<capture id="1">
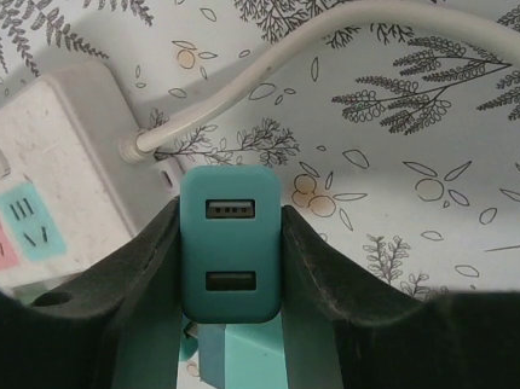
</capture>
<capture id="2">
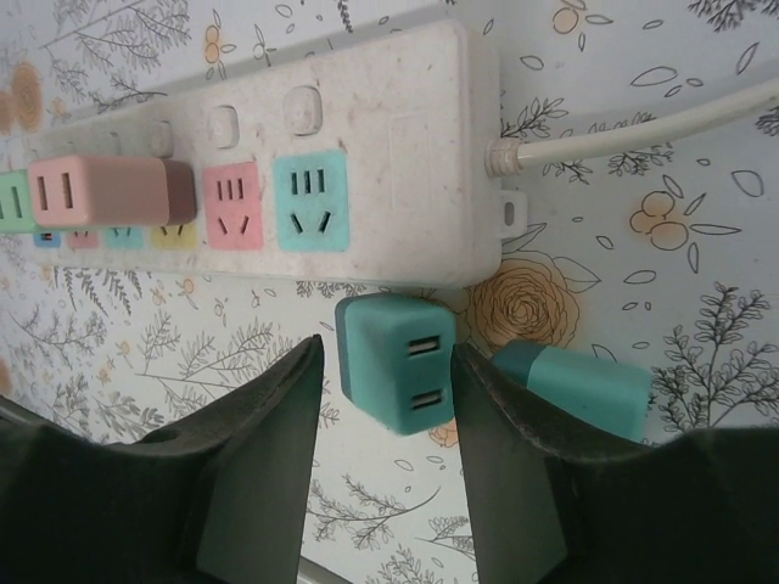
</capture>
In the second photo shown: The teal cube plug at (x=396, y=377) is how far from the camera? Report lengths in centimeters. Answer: 15.3
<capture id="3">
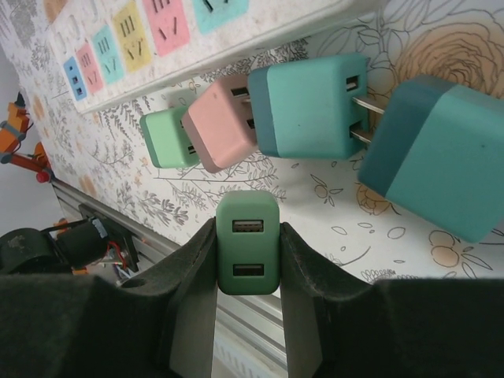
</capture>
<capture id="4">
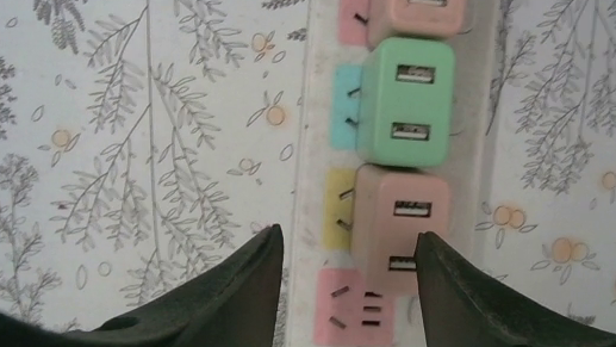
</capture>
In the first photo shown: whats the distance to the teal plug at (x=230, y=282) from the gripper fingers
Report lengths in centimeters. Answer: 3.4
